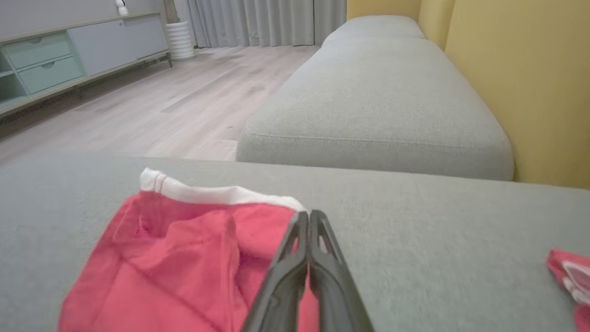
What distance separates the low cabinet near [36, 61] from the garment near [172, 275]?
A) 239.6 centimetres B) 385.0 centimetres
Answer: A)
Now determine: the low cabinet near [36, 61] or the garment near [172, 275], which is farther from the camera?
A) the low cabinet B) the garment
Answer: A)
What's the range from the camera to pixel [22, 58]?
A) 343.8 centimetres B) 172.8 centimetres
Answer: B)
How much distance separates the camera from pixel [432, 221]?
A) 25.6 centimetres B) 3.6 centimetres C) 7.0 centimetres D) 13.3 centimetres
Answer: A)
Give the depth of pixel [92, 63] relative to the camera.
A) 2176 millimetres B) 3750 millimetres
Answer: A)
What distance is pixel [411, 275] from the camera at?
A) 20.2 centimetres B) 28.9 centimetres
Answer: A)
